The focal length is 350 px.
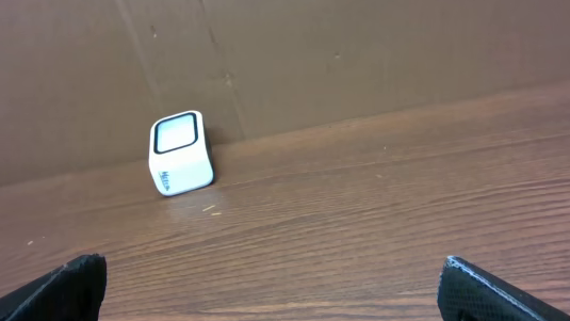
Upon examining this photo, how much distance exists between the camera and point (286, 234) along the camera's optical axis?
15.56 inches

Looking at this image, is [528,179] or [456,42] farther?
[456,42]

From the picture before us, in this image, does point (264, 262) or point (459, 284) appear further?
point (264, 262)

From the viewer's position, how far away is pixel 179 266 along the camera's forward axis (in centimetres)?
38.9

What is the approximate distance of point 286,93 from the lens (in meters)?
0.610

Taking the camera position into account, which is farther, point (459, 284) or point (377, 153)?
point (377, 153)

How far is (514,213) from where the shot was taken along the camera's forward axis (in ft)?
1.131

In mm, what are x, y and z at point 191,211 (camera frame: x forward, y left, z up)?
(481, 132, -71)

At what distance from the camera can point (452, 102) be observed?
589 mm

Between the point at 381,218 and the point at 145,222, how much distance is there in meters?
0.320

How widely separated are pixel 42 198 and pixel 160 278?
427mm

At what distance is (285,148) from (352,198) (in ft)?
0.637

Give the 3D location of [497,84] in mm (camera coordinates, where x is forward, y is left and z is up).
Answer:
(576, -347, 125)

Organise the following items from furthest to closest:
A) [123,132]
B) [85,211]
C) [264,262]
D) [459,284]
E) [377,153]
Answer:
[123,132], [85,211], [377,153], [264,262], [459,284]

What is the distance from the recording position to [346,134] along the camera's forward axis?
577 millimetres

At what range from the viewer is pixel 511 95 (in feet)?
1.841

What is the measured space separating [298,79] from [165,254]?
1.162 ft

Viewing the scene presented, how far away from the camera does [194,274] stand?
1.217 feet

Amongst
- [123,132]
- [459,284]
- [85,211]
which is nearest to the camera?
[459,284]

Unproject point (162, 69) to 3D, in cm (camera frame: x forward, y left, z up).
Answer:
(60.5, 22.1, 16.3)

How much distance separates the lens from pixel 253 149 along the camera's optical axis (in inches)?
24.12

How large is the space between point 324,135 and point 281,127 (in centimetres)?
9.2

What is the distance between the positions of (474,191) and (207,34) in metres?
0.455
